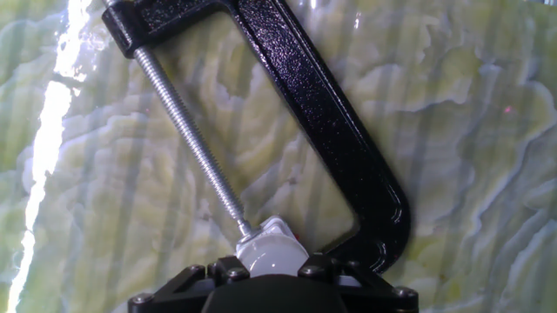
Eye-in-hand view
Operator: Camera distance of the spot at (198, 263) (mm)?
Robot: About 341mm
Operator: 200mm — is the spot at (126, 77) closer than that to the camera? Return a boolean.
Robot: False
Operator: Distance from camera to the spot at (228, 126): does it exceed 760mm? Return a boolean.
Robot: False
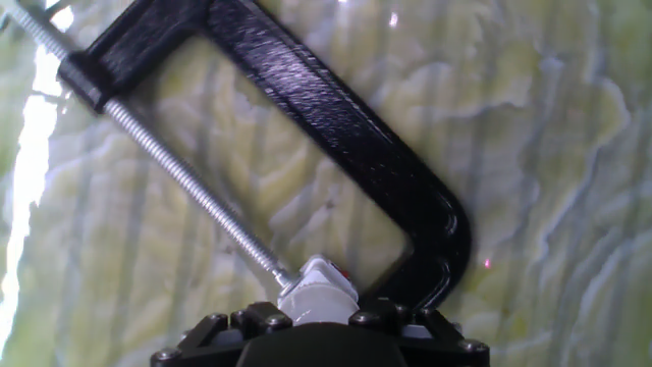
Operator: Camera distance of the spot at (287, 206) (mm)?
Robot: About 337mm
Operator: 600mm — is the spot at (403, 88) closer than that to the camera? Return a boolean.
Robot: True
Operator: Distance from camera to the spot at (266, 47): does it exceed 200mm? Return a boolean.
Robot: True
